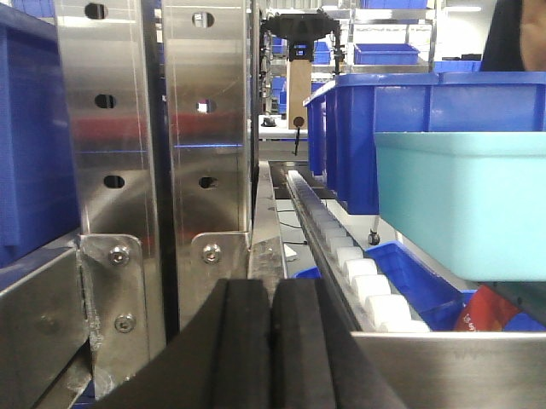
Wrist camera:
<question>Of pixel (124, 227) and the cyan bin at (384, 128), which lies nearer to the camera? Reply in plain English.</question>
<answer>Weighing pixel (124, 227) against the cyan bin at (384, 128) for camera distance, the nearer is pixel (124, 227).</answer>
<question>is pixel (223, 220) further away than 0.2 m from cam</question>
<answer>Yes</answer>
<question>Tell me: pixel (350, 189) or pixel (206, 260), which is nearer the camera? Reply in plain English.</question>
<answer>Between pixel (350, 189) and pixel (206, 260), the lens is nearest to pixel (206, 260).</answer>
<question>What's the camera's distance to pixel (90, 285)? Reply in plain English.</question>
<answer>Looking through the camera, pixel (90, 285) is about 0.280 m away.</answer>
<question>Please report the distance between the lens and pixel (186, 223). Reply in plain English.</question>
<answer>From the lens, pixel (186, 223) is about 0.273 m away.</answer>
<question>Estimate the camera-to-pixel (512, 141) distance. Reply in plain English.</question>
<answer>From the lens, pixel (512, 141) is about 0.268 m away.</answer>
